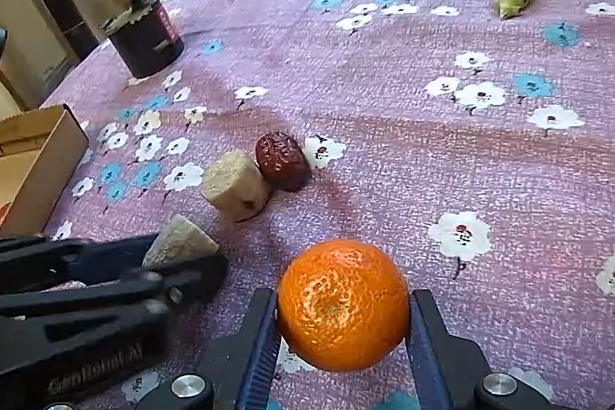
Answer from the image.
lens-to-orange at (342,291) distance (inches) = 4.3
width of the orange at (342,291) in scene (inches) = 1.3
